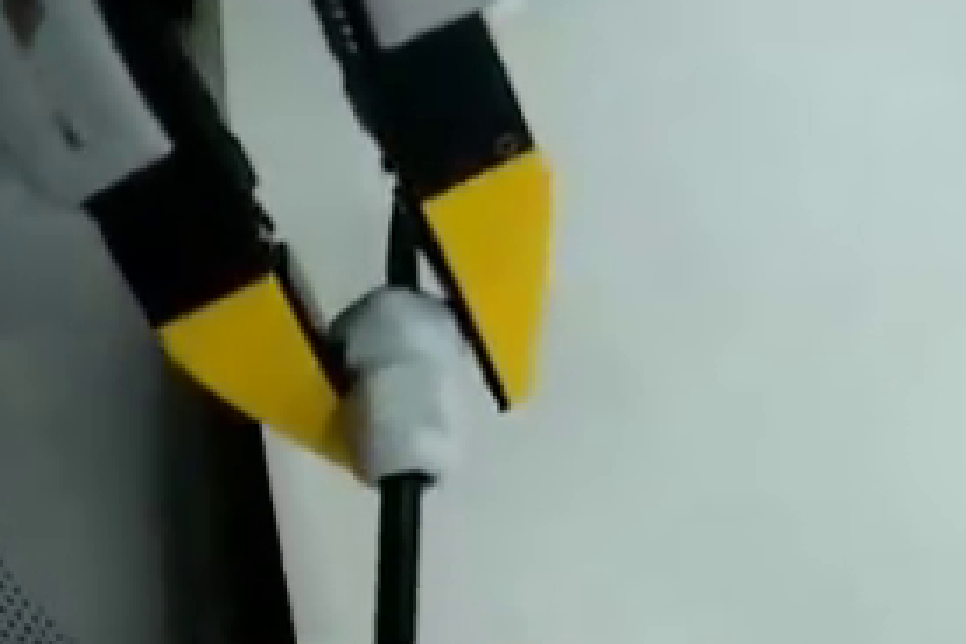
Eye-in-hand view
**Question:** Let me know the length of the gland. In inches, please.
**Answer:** Approx. 1.3 inches.

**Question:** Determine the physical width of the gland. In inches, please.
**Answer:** Approx. 0.8 inches.

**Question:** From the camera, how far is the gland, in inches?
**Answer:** Approx. 4.7 inches.

